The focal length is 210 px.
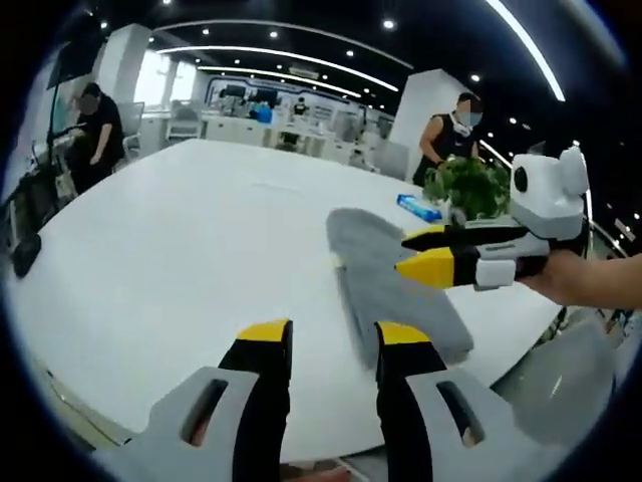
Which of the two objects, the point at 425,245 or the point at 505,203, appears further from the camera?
the point at 505,203

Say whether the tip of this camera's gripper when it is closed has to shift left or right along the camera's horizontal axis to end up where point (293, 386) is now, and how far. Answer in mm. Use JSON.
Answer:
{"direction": "left", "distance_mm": 29}

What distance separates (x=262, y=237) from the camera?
0.337 meters

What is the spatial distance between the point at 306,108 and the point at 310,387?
6298 mm

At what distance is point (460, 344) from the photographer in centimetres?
23.2

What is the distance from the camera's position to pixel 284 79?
480.6 cm

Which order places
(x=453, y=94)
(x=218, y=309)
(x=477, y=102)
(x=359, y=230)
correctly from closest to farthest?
(x=218, y=309) → (x=359, y=230) → (x=477, y=102) → (x=453, y=94)

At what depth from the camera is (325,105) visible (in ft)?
17.421

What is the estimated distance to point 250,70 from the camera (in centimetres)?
448.9

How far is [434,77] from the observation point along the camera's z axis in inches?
106.39

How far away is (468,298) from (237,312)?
40.4 centimetres

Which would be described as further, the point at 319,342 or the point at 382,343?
the point at 319,342

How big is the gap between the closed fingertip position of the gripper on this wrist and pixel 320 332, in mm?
106

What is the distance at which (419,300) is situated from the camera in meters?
0.300

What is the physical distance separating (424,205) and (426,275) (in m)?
0.663

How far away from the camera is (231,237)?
1.020ft

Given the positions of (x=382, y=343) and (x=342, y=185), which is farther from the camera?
(x=342, y=185)

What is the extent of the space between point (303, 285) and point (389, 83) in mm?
5934

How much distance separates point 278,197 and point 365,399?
45.2 cm

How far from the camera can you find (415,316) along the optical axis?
0.875 feet

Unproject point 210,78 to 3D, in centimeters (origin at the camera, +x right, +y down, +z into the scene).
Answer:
(-350.5, -454.1, 430.2)

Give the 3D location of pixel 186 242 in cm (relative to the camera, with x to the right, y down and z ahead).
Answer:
(-21.2, 1.4, 26.4)

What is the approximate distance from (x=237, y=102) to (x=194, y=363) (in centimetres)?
596.1

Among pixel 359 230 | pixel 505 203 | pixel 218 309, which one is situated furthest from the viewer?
pixel 505 203

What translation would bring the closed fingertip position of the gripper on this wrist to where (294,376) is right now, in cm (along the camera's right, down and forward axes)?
(-2.9, 8.0, 3.5)

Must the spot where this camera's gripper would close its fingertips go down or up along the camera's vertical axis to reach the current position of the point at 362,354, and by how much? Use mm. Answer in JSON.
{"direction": "down", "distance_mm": 80}

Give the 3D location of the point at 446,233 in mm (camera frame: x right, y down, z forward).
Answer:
(115, 1, 185)
